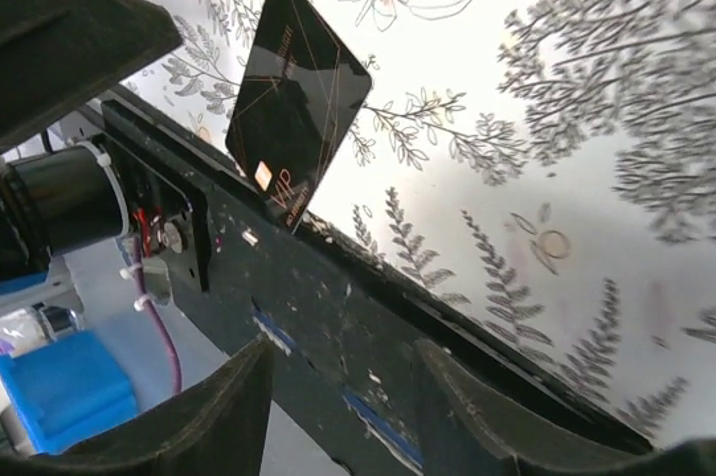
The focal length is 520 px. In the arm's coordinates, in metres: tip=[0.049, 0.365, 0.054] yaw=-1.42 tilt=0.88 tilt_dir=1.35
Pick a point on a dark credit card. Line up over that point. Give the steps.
Dark credit card: pixel (306, 87)
Spot straight below the gripper: (436, 299)
Gap right in the image ≈ -0.062 m
Gap up in the image ≈ 0.057 m
Image right, in the arm's axes = (cos(yaw), sin(yaw)) = (cos(-1.42), sin(-1.42)) = (0.150, -0.989)
Image up, in the arm's axes = (-sin(yaw), cos(yaw)) = (0.989, 0.150)
Move = gap right × image right + gap up × image up = -0.062 × (0.150, -0.989) + 0.057 × (0.989, 0.150) = (0.047, 0.070) m
Target = tip + move = (0.049, 0.365) + (0.047, 0.070) = (0.096, 0.435) m
Distance to move = √(0.047² + 0.070²) = 0.084 m
Lined up to begin with (within 0.02 m)? 0.084 ≥ 0.02, so no
